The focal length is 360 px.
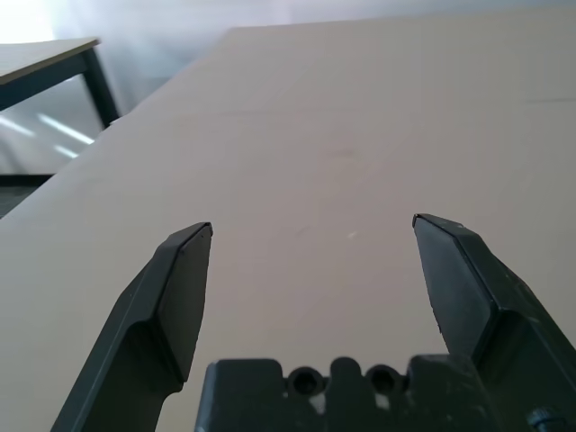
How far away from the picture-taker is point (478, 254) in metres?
0.094

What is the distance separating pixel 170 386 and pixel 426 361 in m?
0.062

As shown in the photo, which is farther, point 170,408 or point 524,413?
point 170,408

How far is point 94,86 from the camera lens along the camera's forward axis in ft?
3.641

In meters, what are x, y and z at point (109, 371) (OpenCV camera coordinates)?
(-0.034, 0.029, 0.068)

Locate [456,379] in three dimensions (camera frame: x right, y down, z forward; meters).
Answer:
(0.030, 0.028, 0.062)

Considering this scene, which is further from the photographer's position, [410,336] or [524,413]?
[410,336]

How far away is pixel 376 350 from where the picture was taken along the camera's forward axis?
18.7 centimetres

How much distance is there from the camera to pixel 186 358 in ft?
0.309

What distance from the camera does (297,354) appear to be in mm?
190

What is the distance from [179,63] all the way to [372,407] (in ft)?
5.541

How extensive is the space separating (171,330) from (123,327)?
0.042 feet

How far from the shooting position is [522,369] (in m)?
0.075

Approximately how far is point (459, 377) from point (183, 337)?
0.066 m

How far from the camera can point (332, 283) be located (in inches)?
8.94

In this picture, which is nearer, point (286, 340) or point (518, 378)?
point (518, 378)

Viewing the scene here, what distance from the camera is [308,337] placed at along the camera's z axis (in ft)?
0.647

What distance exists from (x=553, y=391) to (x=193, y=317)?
0.085m

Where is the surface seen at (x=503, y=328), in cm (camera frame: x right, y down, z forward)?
(4.7, 2.4, 7.8)

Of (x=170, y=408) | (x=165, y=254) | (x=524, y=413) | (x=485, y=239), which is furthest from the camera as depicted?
(x=485, y=239)

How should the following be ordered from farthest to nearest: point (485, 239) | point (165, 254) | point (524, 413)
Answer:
point (485, 239) > point (165, 254) > point (524, 413)

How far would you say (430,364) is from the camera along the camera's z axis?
65 mm
